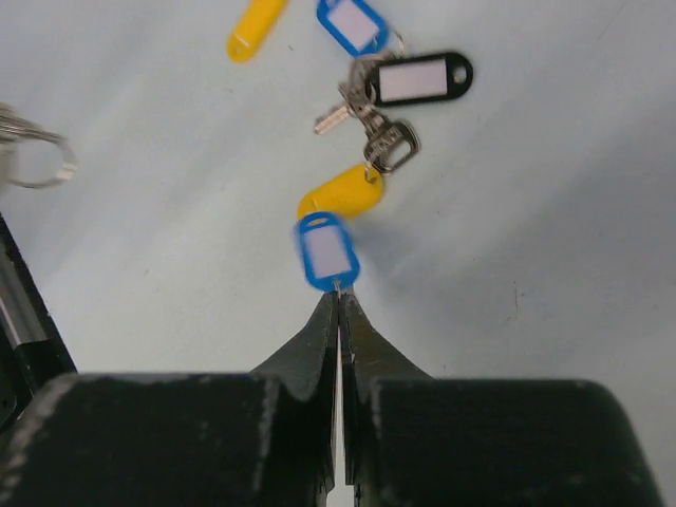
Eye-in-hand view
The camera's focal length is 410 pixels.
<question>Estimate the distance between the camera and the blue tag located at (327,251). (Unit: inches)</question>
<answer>about 7.0 inches</answer>
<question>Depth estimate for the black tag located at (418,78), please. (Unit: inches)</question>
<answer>about 7.4 inches</answer>
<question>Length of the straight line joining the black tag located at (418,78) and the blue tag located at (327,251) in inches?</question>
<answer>about 3.5 inches</answer>
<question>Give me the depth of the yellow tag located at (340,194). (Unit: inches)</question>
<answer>about 8.0 inches</answer>
